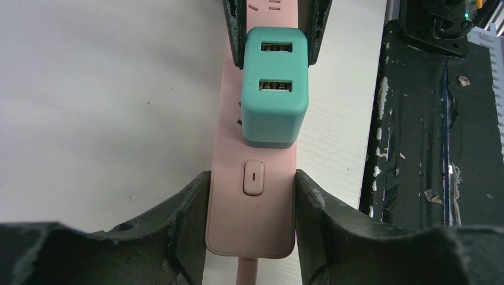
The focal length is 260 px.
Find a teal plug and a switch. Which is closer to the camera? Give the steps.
Teal plug: at (275, 62), depth: about 9.9 cm
Switch: at (254, 166), depth: about 13.0 cm
Depths: 9.9 < 13.0
Closer to the camera: teal plug
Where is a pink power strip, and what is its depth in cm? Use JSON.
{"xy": [249, 219], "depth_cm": 12.2}
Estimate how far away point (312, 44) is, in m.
0.107
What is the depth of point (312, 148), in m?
0.199
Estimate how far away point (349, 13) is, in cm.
26.5
